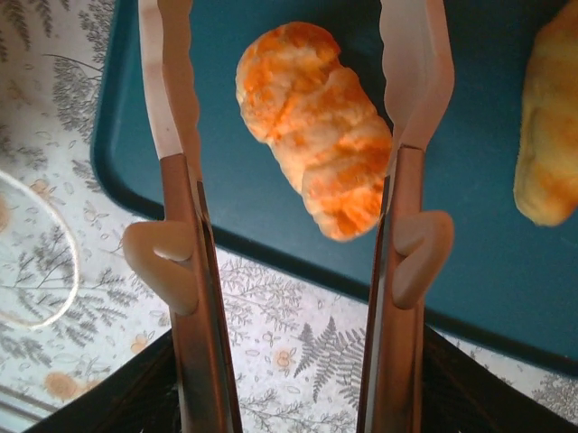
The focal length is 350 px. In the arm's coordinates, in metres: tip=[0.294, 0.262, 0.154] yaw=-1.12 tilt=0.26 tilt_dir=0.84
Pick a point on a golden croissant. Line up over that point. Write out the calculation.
Golden croissant: at (305, 105)
Spot straight below the gripper: (316, 220)
Error right in the picture ≈ -0.003 m
Error up in the picture ≈ 0.068 m
Picture right, in the arm's axes = (cos(yaw), sin(yaw)) = (cos(-1.12), sin(-1.12)) = (0.436, -0.900)
Picture up, in the arm's axes = (-sin(yaw), cos(yaw)) = (0.900, 0.436)
Move = error right * picture right + error up * picture up = -0.003 * (0.436, -0.900) + 0.068 * (0.900, 0.436) = (0.060, 0.032) m
New position = tip + move = (0.294, 0.262) + (0.060, 0.032) = (0.354, 0.294) m
Distance to move = sqrt(0.060^2 + 0.032^2) = 0.068 m
Lined up to begin with (within 0.02 m)? 0.068 >= 0.02, so no
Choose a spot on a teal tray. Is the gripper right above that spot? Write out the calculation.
Teal tray: at (504, 293)
Spot straight below the gripper: (316, 220)
Error right in the picture ≈ 0.124 m
Error up in the picture ≈ -0.050 m
Picture right, in the arm's axes = (cos(yaw), sin(yaw)) = (cos(-1.12), sin(-1.12)) = (0.436, -0.900)
Picture up, in the arm's axes = (-sin(yaw), cos(yaw)) = (0.900, 0.436)
Move = error right * picture right + error up * picture up = 0.124 * (0.436, -0.900) + (-0.050) * (0.900, 0.436) = (0.009, -0.133) m
New position = tip + move = (0.294, 0.262) + (0.009, -0.133) = (0.303, 0.129) m
Distance to move = sqrt(0.009^2 + (-0.133)^2) = 0.133 m
Lined up (within 0.02 m)? 0.133 >= 0.02, so no
